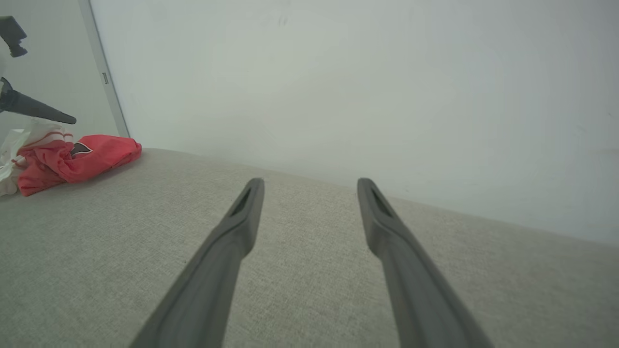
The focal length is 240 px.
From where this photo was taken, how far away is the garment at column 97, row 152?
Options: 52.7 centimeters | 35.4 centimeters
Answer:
35.4 centimeters
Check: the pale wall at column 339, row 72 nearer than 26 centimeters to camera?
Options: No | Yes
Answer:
No
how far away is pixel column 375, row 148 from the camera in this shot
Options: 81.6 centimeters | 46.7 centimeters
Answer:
46.7 centimeters
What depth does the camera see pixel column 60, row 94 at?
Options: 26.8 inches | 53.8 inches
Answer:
26.8 inches
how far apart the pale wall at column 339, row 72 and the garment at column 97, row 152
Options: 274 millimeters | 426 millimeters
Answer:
426 millimeters
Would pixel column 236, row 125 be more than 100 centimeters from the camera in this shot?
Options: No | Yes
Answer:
No
